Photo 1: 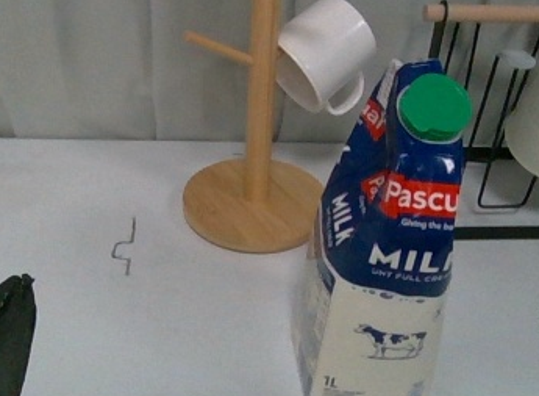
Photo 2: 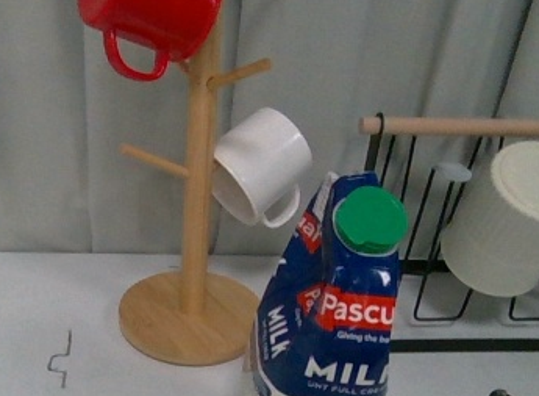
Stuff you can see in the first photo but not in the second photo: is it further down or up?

down

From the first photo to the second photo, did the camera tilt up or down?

up

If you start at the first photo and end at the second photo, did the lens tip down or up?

up

